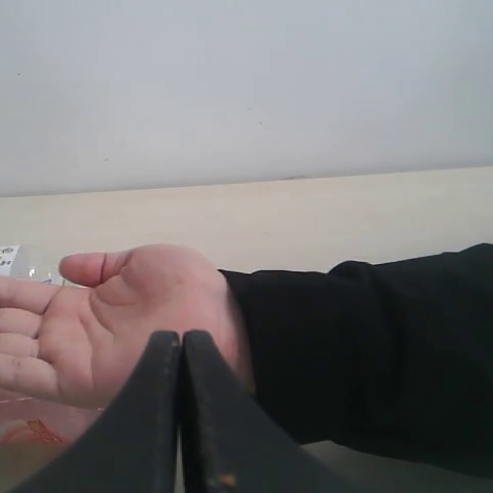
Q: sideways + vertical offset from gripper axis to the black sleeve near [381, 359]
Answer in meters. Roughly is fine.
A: 0.09 m to the right, 0.05 m down.
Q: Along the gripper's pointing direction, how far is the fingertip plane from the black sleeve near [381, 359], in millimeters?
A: About 80 mm.
